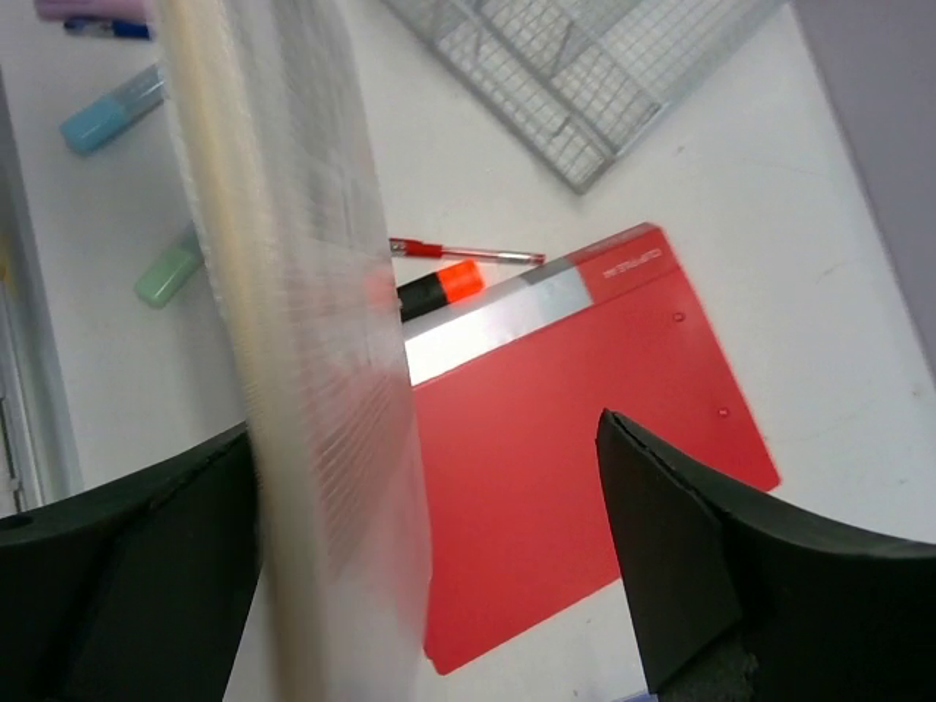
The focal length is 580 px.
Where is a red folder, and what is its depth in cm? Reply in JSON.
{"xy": [508, 420], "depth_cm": 44.3}
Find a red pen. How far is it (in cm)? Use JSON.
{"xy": [401, 247], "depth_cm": 45.3}
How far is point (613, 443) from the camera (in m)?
0.137
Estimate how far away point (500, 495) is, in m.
0.434
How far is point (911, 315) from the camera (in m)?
0.516
